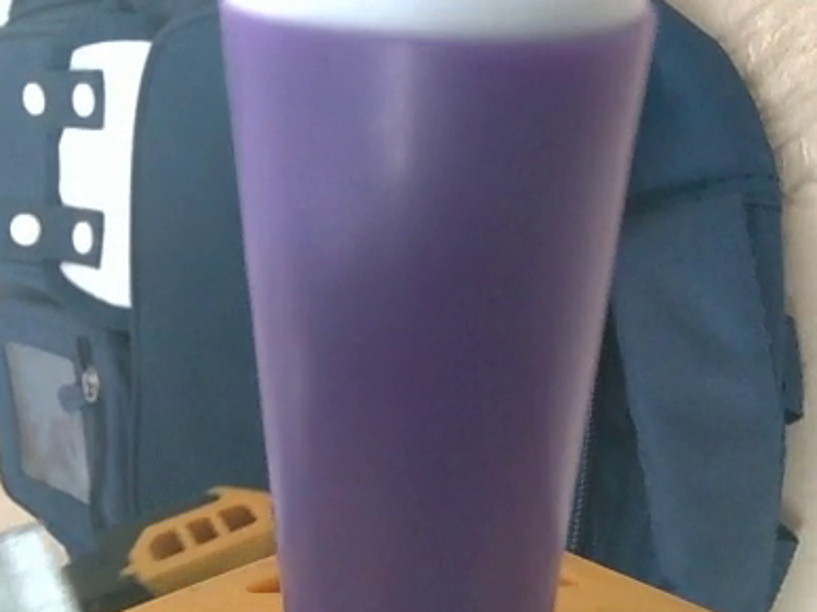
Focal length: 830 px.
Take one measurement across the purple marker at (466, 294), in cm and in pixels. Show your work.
Physical size ≈ 1.9 cm
Opposite edges: (251, 294), (605, 294)
Size in the image = 605 − 251 = 354 px
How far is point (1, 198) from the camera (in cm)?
40.2
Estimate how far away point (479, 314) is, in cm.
4.1
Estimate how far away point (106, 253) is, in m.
0.353
